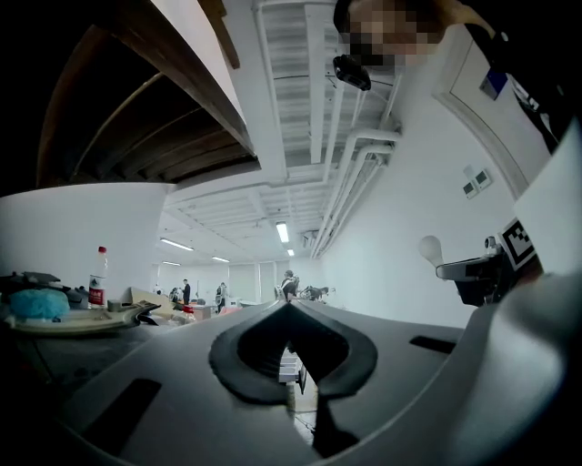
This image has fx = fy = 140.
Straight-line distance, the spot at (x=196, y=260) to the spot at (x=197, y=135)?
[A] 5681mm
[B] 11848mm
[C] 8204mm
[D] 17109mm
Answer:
A
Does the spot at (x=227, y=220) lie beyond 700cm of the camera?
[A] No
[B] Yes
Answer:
A
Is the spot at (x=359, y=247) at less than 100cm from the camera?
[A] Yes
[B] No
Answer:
B
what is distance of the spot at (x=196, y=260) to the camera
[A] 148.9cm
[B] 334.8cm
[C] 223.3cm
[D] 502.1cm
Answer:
D
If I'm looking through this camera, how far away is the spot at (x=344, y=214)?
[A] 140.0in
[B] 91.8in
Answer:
B
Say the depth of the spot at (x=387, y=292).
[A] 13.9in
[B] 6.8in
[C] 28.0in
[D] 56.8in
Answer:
D
